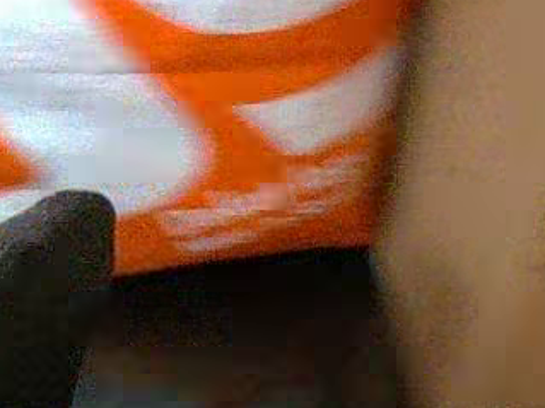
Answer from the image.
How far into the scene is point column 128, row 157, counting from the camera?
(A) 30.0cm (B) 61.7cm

(A) 30.0cm

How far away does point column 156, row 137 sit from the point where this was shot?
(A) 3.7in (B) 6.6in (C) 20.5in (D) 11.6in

(D) 11.6in

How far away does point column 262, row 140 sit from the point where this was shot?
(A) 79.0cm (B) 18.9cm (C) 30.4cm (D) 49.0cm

(C) 30.4cm

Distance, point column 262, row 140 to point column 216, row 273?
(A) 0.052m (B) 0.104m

(B) 0.104m

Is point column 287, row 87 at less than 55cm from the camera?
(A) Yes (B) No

(A) Yes

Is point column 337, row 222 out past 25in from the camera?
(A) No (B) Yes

(A) No

